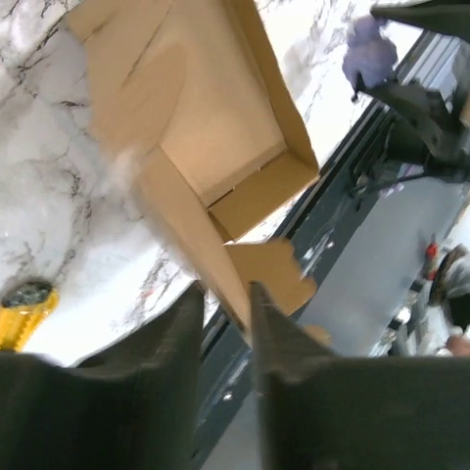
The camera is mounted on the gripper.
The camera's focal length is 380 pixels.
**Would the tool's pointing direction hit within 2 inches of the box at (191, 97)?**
yes

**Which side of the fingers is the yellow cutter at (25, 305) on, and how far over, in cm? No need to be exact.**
left: 13 centimetres

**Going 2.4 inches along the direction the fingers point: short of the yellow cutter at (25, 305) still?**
no

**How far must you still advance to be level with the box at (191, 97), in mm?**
about 183 millimetres

